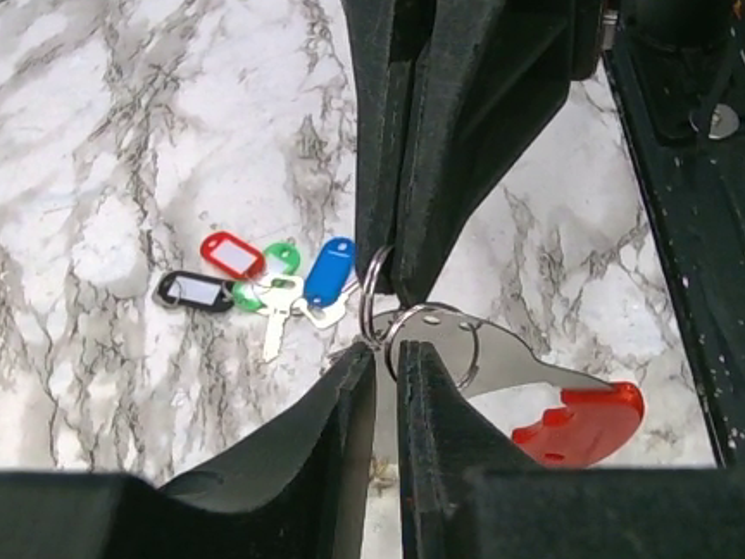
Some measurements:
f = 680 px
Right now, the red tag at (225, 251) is 282 millimetres from the gripper tips.
